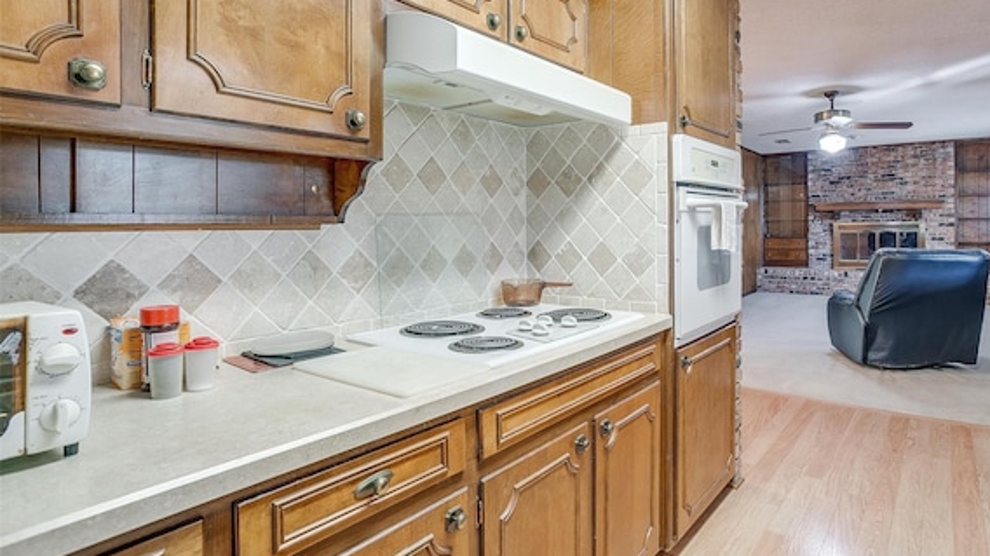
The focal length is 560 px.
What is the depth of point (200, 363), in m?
1.126
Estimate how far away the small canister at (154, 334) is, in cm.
113.7
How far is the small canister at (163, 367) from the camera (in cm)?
107.4
